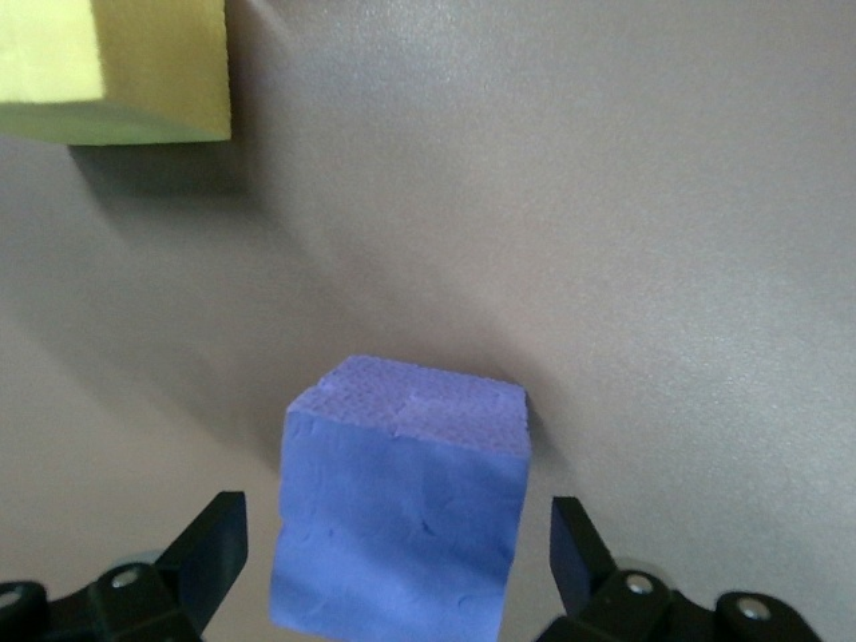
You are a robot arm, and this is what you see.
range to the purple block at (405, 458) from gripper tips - 5.6 cm
